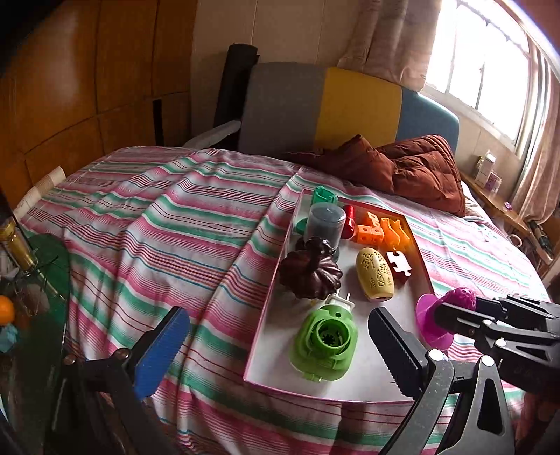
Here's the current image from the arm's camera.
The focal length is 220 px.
**Which one is farther, camera-wise: point (128, 298) or point (172, 344)?**
point (128, 298)

**Compute the depth difference, point (167, 174) minus point (309, 350). [inches] Number only.**
10.9

**farther from camera: point (400, 166) or point (348, 170)?**
point (400, 166)

**Work out how far point (454, 244) is from the camera's viewpoint. [inches] Number only.**
14.1

**What distance is there between point (167, 174) and point (348, 170) (inches)? Number only.**
16.3

**What's the spatial distance between point (309, 350) and point (400, 166) (inches)? Number only.**
23.8

